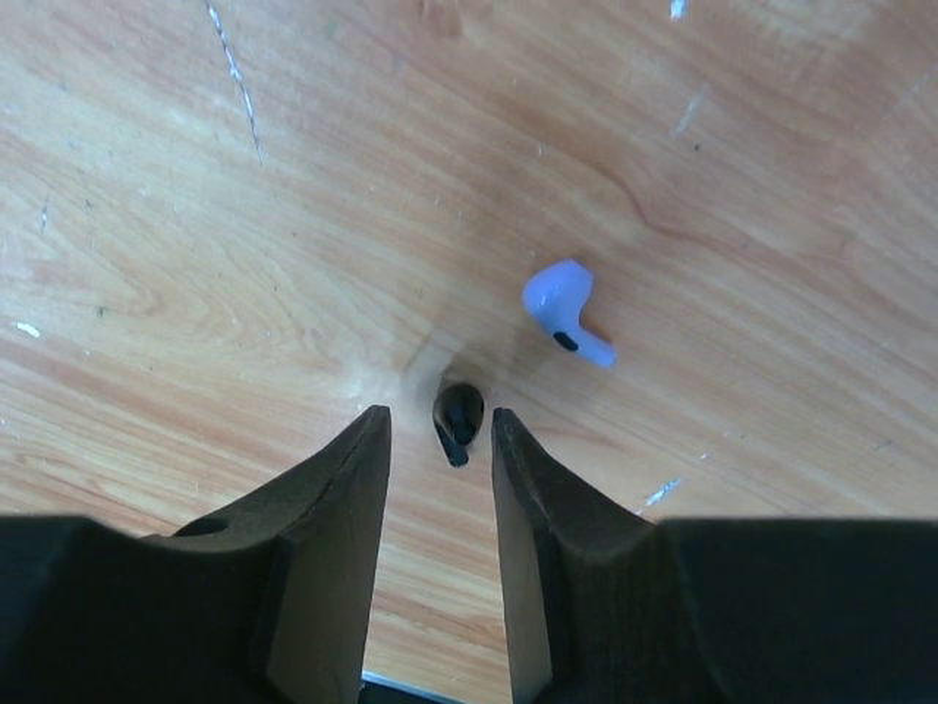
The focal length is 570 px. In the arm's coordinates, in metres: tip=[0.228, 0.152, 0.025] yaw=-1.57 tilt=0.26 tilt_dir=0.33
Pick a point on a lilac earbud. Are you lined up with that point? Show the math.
Lilac earbud: at (559, 292)
Where the gripper would land: (441, 415)
Gap right in the image ~ 0.027 m
Gap up in the image ~ 0.039 m
Image right, in the arm's axes = (cos(yaw), sin(yaw)) = (cos(-1.57), sin(-1.57)) = (0.001, -1.000)
Image up, in the arm's axes = (-sin(yaw), cos(yaw)) = (1.000, 0.001)
Move = gap right * image right + gap up * image up = 0.027 * (0.001, -1.000) + 0.039 * (1.000, 0.001) = (0.039, -0.027) m
Target = tip + move = (0.228, 0.152) + (0.039, -0.027) = (0.267, 0.125) m
Distance to move = sqrt(0.039**2 + (-0.027)**2) = 0.047 m
Lined up (within 0.02 m)? 0.047 >= 0.02, so no
